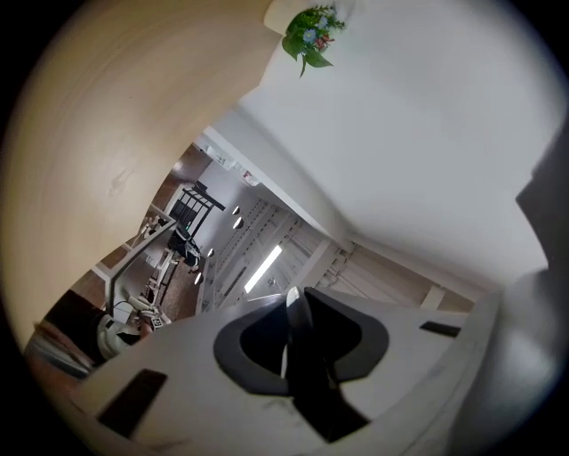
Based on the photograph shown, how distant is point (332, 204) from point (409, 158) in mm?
1014

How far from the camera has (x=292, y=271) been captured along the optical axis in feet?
9.002

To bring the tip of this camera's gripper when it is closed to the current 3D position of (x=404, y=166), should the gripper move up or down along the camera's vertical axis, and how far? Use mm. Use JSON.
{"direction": "up", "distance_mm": 296}

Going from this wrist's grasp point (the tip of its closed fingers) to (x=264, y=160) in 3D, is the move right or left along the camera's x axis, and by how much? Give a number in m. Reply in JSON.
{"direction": "left", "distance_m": 0.277}

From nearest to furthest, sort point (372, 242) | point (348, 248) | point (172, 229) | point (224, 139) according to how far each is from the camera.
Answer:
1. point (224, 139)
2. point (172, 229)
3. point (372, 242)
4. point (348, 248)

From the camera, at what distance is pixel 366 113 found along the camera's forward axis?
1.222 feet

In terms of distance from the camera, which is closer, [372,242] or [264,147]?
[264,147]

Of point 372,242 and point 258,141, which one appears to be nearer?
point 258,141

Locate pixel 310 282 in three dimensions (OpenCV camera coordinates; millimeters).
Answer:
(265, 967, 2089)

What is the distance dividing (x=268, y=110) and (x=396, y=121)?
0.737m

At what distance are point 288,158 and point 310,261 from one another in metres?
1.574

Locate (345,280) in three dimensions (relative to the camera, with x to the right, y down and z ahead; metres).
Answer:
(0.764, 0.844, 1.859)

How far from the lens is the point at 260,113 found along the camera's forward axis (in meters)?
0.768

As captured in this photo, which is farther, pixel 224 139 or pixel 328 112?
pixel 224 139

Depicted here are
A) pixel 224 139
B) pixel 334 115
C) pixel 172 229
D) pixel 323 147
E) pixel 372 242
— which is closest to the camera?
pixel 334 115

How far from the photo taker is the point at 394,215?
0.775 metres

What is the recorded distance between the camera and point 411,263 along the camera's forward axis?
1.052 metres

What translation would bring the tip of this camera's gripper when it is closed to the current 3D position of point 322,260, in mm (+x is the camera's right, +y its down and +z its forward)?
(431, 525, 1948)

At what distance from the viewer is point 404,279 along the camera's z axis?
49.99 inches

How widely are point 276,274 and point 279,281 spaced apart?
255 mm

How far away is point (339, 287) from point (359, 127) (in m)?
1.994

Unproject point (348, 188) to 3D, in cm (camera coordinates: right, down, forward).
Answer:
(39.4, -26.0, 91.7)

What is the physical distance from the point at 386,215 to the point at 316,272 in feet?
4.961

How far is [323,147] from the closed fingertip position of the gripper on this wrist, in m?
0.816

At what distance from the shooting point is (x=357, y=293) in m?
1.612

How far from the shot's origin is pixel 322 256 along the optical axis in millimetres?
2048

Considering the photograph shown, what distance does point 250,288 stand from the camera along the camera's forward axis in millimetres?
2528
